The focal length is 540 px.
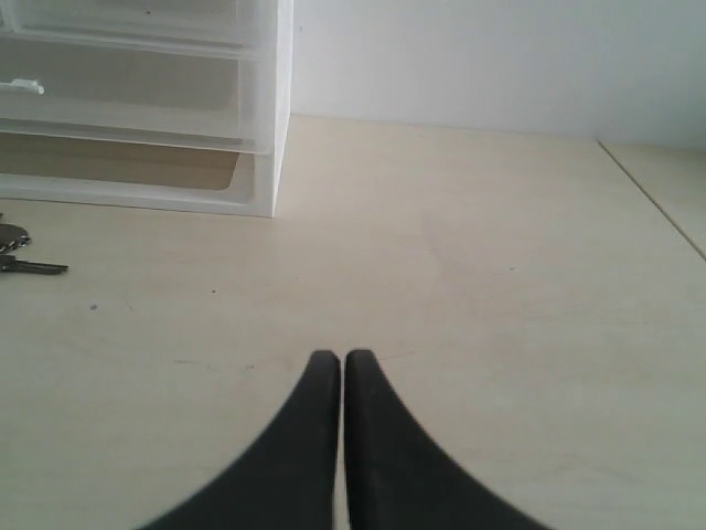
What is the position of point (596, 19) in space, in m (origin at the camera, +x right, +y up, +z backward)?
(0.268, 0.246, -0.603)

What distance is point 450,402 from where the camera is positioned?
321 millimetres

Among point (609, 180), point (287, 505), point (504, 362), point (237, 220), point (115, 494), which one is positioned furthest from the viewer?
point (609, 180)

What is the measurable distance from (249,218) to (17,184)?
19.0cm

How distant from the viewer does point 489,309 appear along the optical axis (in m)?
0.40

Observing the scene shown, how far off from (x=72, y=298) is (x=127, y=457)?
138mm

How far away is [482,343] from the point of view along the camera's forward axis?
1.199 ft

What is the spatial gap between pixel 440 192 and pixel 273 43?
226 millimetres

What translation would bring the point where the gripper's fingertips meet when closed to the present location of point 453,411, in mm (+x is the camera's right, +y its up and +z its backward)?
(60, -65, -195)

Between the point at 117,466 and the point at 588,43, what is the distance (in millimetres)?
617

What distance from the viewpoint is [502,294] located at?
412 millimetres

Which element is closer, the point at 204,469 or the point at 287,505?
the point at 287,505

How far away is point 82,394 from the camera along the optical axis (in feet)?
0.98

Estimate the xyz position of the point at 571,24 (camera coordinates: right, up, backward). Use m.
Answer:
(0.243, 0.242, -0.606)

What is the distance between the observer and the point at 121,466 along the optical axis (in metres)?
0.27

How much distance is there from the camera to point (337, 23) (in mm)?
599

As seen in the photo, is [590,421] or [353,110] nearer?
[590,421]

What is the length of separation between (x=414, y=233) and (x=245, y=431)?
239 mm

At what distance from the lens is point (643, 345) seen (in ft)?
1.26

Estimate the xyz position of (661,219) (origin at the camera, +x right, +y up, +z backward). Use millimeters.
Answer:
(306, 25, -543)

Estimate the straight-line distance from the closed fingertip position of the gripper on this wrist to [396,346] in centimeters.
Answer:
23.9

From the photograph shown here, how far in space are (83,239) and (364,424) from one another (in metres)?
0.39

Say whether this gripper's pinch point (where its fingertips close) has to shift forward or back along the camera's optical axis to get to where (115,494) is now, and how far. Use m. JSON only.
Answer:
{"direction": "forward", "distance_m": 0.136}

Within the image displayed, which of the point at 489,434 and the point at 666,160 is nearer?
the point at 489,434

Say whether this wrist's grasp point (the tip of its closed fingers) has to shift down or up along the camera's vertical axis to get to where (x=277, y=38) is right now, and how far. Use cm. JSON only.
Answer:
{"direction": "up", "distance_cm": 18.1}

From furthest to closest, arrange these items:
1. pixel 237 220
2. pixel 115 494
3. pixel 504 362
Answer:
pixel 237 220 > pixel 504 362 > pixel 115 494

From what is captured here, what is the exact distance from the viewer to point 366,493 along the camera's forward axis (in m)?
0.07
